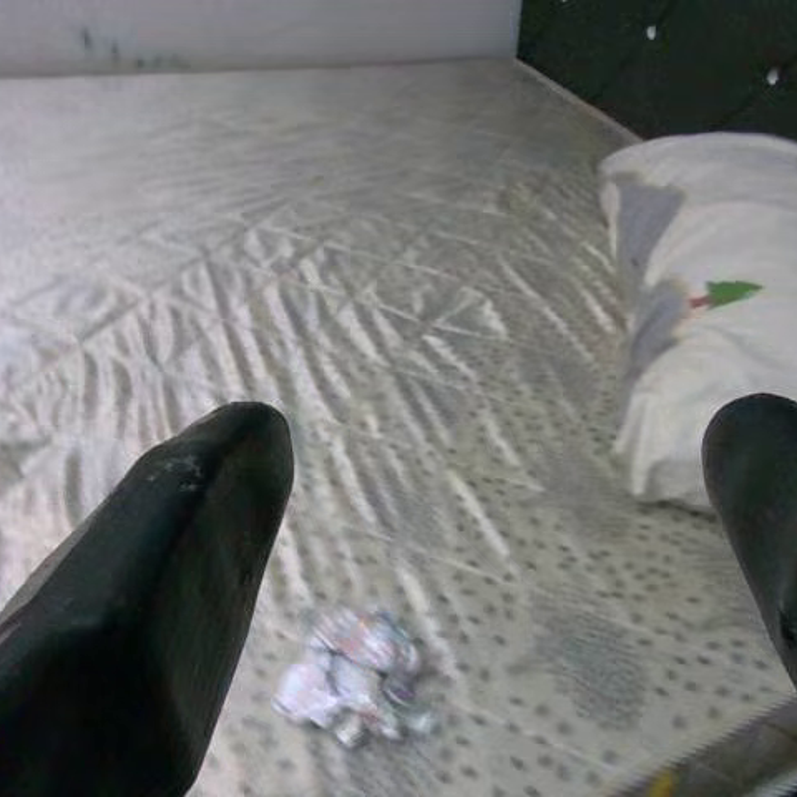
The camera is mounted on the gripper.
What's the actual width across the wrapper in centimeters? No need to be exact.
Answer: 9
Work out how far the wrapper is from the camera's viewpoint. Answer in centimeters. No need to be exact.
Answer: 40
